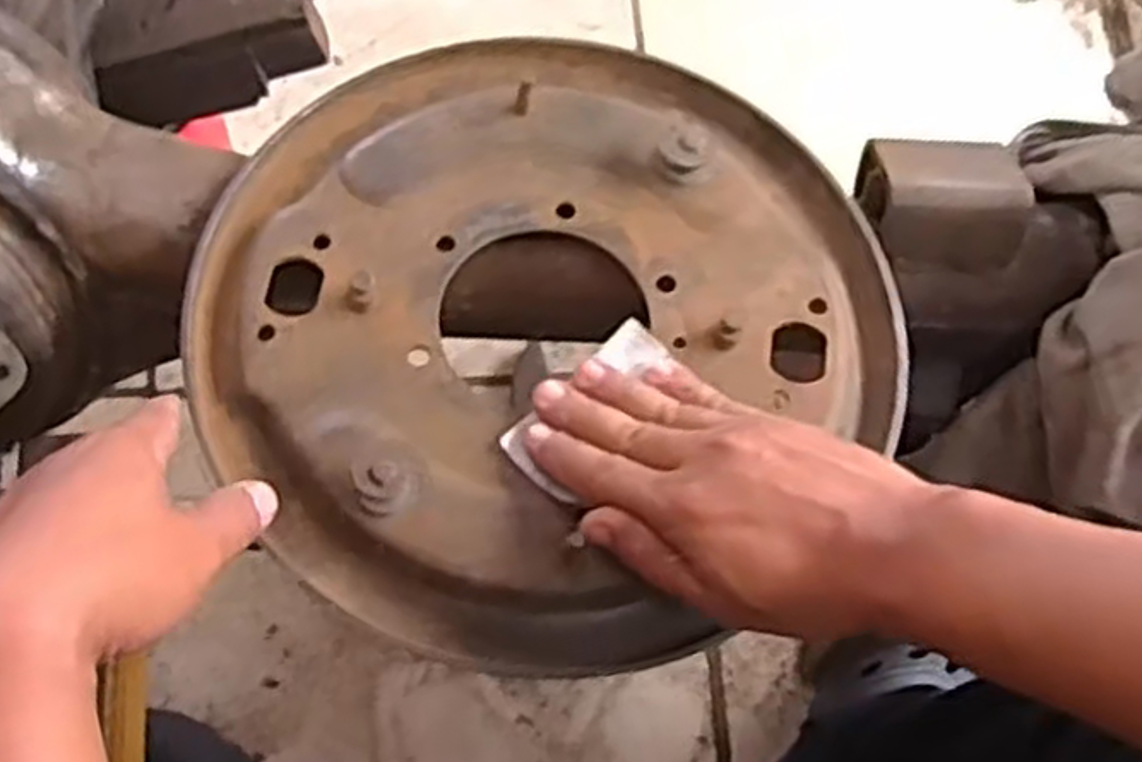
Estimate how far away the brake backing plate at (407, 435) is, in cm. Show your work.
Opposite edges: (181, 357), (906, 357)
Physical size ≈ 31.5 cm
Apparent size = 906 - 181 = 725 px
Focal length ≈ 1160 px
Distance from the camera = focal length · physical size / apparent size = 1160 · 31.5 / 725 = 50.4 cm
